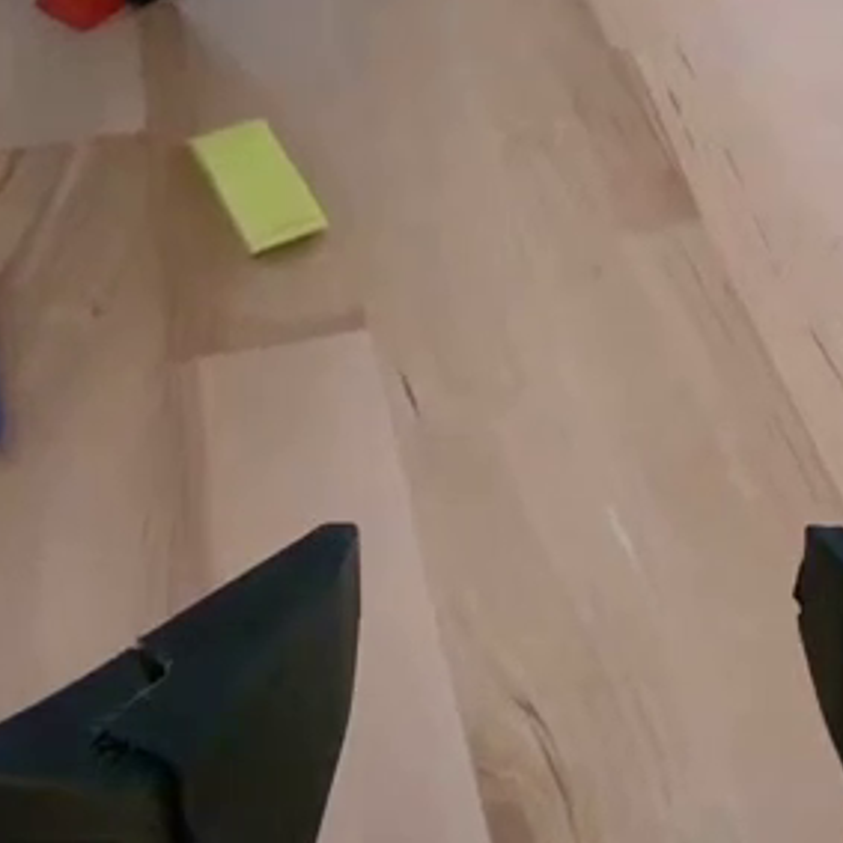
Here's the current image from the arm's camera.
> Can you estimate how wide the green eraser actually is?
The green eraser: about 2.0 cm.
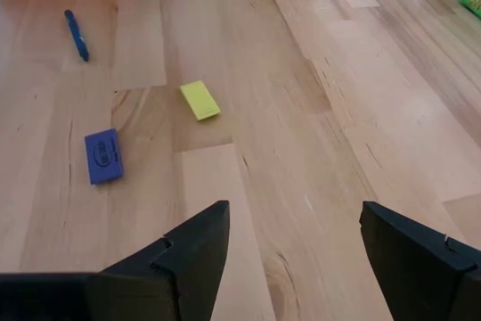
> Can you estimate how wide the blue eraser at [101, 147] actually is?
The blue eraser at [101, 147]: about 2.1 cm.
